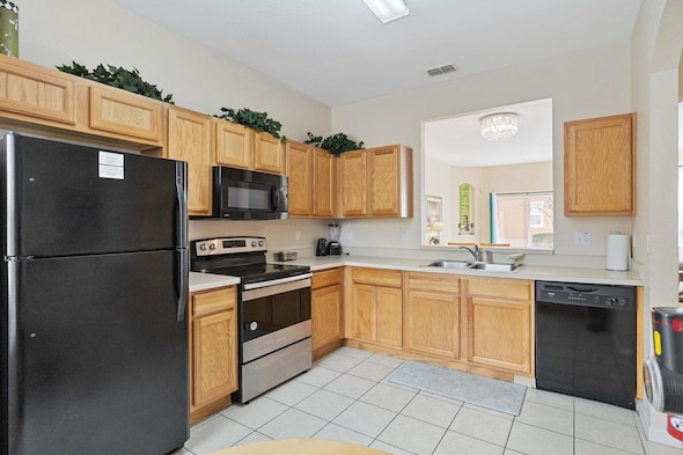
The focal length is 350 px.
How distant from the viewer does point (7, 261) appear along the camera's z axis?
1.44 meters

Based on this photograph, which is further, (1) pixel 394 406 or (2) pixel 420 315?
(2) pixel 420 315

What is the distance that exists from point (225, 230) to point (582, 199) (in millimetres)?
2986

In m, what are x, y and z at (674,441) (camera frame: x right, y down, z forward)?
(1.86, 1.19, 1.91)

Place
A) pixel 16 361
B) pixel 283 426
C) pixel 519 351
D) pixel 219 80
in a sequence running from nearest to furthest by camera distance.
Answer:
pixel 16 361 < pixel 283 426 < pixel 519 351 < pixel 219 80

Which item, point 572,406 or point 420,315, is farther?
point 420,315

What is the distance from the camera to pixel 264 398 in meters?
2.61

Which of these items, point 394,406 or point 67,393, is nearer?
point 67,393

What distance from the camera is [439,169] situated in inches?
316

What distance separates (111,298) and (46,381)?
1.29 feet

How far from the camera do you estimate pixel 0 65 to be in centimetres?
176

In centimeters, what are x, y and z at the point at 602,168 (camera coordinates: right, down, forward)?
(200, -45, 268)

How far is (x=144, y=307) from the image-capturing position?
1813 mm

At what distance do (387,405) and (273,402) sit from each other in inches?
32.1

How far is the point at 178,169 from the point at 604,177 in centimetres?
299

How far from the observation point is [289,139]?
12.0 ft

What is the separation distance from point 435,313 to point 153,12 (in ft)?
10.6

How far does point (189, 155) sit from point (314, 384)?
1989mm

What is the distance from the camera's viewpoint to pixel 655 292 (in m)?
1.99

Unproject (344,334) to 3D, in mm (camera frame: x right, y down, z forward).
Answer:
(34, 1091, 3606)

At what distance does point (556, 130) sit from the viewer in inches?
123

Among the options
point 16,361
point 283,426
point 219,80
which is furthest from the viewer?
point 219,80

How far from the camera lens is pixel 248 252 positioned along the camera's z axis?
3.28 metres
